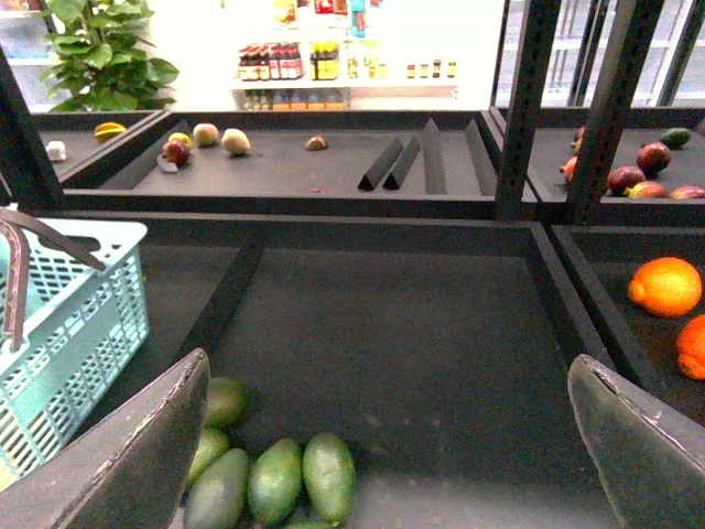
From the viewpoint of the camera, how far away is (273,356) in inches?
26.70

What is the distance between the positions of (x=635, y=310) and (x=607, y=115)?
337 millimetres

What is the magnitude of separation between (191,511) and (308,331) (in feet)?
1.084

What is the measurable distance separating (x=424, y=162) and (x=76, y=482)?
134.2 cm

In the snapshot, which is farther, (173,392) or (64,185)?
(64,185)

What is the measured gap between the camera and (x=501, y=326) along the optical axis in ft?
2.385

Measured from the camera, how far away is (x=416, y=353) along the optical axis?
2.235 feet

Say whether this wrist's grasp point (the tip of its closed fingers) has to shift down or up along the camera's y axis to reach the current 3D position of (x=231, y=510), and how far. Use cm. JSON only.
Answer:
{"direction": "down", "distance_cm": 22.7}

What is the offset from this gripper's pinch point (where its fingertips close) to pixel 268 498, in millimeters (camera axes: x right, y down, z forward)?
(-96, 215, 353)

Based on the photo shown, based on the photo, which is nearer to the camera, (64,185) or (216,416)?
(216,416)

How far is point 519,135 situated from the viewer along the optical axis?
2.622 ft

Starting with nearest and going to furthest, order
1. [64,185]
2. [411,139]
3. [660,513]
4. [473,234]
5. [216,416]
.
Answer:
[660,513] < [216,416] < [473,234] < [64,185] < [411,139]

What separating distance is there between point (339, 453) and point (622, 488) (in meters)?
0.446

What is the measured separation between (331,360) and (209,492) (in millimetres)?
261

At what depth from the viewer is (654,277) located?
704 mm

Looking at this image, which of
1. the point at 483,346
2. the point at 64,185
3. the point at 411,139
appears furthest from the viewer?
the point at 411,139

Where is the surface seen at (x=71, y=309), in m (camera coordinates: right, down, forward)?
(-0.310, 0.043, 0.478)

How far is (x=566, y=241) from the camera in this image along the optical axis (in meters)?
0.805

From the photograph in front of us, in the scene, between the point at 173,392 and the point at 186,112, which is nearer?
the point at 173,392

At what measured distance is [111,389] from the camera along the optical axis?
0.613 meters

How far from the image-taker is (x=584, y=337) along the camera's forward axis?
0.607 m

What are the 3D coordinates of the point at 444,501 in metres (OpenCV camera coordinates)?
(0.102, 0.259, 0.487)

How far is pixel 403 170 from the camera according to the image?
1264mm

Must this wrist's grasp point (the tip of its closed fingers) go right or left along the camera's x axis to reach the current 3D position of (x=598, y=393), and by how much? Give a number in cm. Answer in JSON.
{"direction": "right", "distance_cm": 4.2}

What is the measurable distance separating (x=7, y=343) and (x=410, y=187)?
960 millimetres

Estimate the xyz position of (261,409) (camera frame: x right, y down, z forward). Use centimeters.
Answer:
(-12.3, 18.9, 59.2)

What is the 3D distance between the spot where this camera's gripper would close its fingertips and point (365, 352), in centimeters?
59.5
